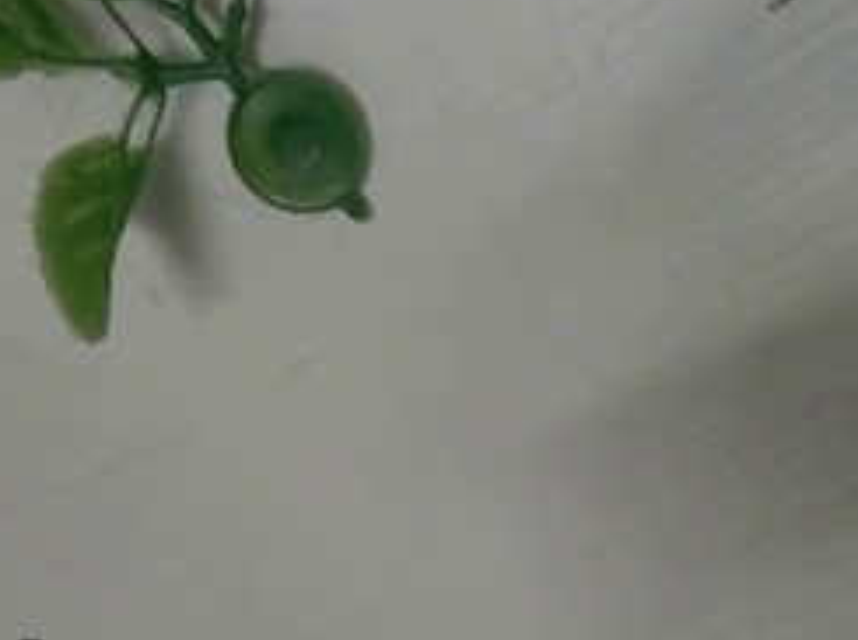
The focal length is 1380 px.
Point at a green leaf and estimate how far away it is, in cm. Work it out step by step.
Location: (89, 187)
Endpoints: (60, 309), (101, 139)
Span in the image = sqrt((101 - 60)^2 + (309 - 139)^2) = 175 px
True span ≈ 2.9 cm
Depth = focal length * true span / span in the image = 1380 * 2.9 / 175 = 22.9 cm
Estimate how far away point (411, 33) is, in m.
0.212
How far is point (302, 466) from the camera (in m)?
0.263
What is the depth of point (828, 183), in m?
0.201
